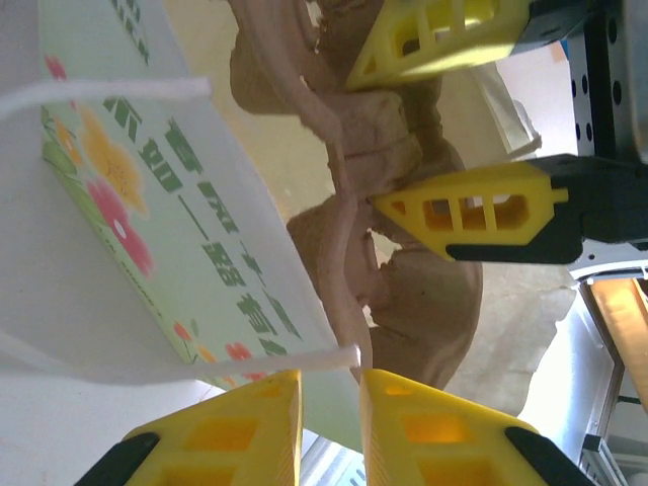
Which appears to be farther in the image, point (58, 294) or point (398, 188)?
point (58, 294)

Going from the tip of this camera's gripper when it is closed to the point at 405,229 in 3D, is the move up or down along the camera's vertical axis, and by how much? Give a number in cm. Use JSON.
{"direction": "up", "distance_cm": 4.0}

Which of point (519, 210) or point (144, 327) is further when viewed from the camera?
point (144, 327)

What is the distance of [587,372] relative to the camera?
2.472 ft

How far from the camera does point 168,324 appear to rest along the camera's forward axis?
29.4 cm

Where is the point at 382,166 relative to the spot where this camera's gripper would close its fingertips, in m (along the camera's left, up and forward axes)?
(-0.016, 0.058, 0.027)

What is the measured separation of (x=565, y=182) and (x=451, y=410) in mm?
71

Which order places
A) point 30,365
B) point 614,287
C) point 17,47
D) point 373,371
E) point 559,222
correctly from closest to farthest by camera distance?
point 373,371 → point 559,222 → point 30,365 → point 17,47 → point 614,287

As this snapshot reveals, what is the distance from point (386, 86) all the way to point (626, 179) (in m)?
0.08

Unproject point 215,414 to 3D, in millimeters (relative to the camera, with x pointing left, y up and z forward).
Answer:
(20, -31, 71)

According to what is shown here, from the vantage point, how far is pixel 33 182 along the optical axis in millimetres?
281

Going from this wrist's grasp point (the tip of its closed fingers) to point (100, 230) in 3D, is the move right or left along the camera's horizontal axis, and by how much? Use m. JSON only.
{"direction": "left", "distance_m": 0.169}

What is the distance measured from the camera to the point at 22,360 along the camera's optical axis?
264 millimetres

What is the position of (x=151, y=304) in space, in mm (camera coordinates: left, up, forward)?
(134, -48, 308)

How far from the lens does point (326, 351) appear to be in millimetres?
116

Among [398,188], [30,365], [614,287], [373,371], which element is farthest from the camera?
[614,287]

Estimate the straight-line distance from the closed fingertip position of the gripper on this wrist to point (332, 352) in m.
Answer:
0.02

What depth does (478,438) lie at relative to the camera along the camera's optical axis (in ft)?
0.20

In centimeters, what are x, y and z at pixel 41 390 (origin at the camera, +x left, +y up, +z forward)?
(19.2, -10.0, 26.7)

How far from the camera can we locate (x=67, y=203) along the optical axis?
0.956ft

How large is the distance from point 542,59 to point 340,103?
636mm

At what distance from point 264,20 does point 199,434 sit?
0.09m

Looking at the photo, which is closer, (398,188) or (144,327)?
(398,188)

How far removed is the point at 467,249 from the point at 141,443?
0.10m

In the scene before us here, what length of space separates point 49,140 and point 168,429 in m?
0.27

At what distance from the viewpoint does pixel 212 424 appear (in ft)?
0.23

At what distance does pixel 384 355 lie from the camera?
16.3 cm
